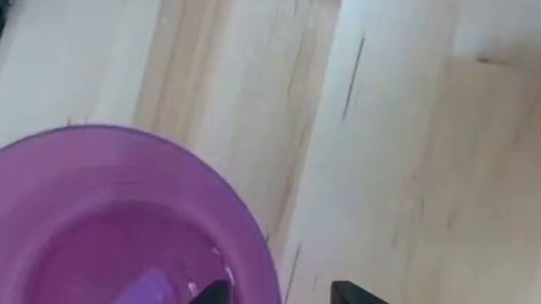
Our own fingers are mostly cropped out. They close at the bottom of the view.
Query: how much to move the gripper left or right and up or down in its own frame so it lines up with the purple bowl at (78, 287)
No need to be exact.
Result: left by 8 centimetres and down by 3 centimetres
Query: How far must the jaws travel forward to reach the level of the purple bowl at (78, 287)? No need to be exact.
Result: 6 centimetres
